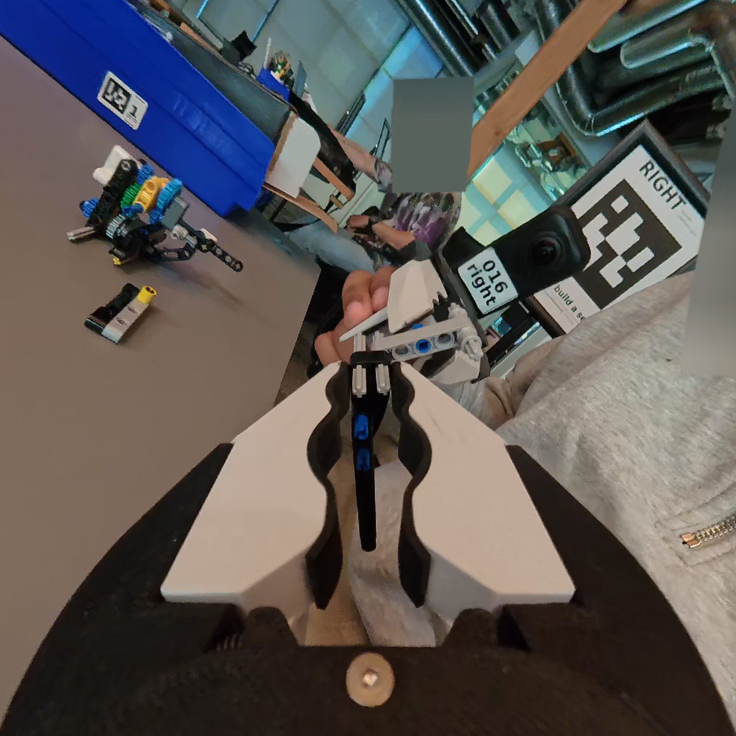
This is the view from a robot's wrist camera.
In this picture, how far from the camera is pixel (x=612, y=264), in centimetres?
approximately 71.4 cm
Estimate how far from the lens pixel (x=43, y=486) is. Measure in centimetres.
approximately 13.7 cm
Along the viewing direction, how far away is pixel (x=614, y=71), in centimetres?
approximately 324.9 cm
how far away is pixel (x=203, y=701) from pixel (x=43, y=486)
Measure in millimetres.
approximately 129 mm
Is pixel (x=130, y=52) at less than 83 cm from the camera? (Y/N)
Y
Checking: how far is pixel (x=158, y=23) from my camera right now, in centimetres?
approximately 46.0 cm
